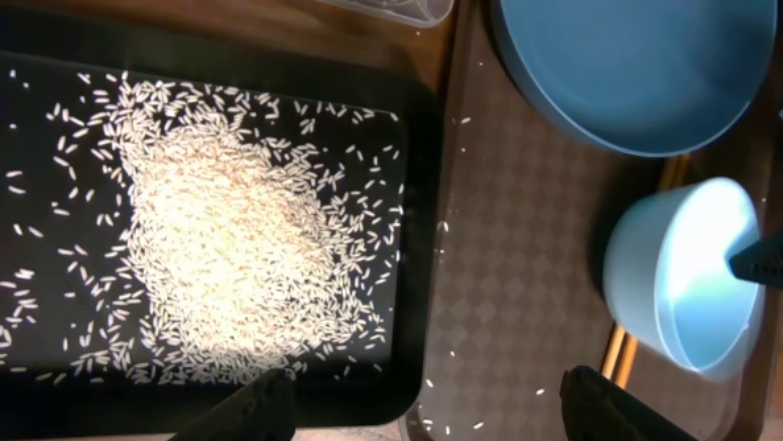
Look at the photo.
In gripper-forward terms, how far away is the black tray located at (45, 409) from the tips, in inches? 3.0 in
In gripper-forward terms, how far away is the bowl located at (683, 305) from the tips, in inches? 7.1 in
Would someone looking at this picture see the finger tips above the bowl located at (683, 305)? nope
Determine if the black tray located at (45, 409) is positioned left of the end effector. yep
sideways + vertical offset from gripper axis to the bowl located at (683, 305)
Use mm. 184 mm right / 103 mm down
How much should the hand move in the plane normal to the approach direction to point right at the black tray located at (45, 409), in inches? 7.1 in left / 3.6 in down
